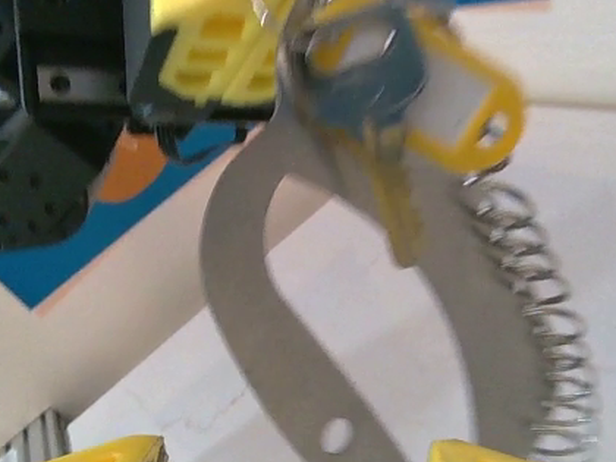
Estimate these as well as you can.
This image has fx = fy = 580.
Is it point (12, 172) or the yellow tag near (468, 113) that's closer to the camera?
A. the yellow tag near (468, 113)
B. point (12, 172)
A. the yellow tag near (468, 113)
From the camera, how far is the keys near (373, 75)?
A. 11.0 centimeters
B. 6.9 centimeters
A. 11.0 centimeters
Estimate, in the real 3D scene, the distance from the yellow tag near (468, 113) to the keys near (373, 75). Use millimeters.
20 millimeters
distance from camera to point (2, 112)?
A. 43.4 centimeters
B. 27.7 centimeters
B. 27.7 centimeters
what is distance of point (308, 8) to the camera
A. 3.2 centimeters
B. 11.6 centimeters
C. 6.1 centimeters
B. 11.6 centimeters
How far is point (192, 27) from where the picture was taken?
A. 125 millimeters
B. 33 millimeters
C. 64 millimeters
A. 125 millimeters
